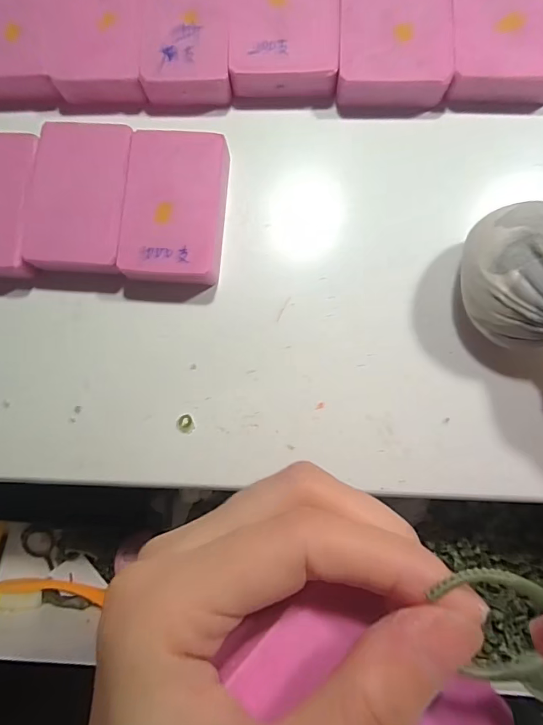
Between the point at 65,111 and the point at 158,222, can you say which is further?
the point at 65,111

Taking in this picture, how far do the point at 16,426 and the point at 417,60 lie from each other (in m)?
0.257

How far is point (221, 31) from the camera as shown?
20.7 cm

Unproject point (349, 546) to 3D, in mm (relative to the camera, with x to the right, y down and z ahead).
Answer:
(17, 41, 99)

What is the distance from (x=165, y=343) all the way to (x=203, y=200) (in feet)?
0.229

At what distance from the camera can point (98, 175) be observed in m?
0.204

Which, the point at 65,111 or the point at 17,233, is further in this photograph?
the point at 65,111

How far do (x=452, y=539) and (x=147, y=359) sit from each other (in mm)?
187

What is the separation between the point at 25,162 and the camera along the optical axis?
0.206 metres

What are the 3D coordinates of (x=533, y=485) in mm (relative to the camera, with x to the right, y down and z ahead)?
(116, 54, 196)

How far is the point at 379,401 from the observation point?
7.98 inches

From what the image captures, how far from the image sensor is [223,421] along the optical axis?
8.11 inches

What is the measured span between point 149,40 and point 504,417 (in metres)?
0.247

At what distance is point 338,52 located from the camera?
0.202m

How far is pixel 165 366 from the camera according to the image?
211mm

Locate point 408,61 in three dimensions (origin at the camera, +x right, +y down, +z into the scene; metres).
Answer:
(0.064, -0.142, 0.199)

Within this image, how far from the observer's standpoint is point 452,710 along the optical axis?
11.8 centimetres

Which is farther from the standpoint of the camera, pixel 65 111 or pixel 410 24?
pixel 65 111

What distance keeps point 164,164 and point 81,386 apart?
11.2 centimetres

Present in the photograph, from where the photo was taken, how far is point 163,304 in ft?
0.703

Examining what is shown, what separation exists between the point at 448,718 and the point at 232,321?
0.519 feet
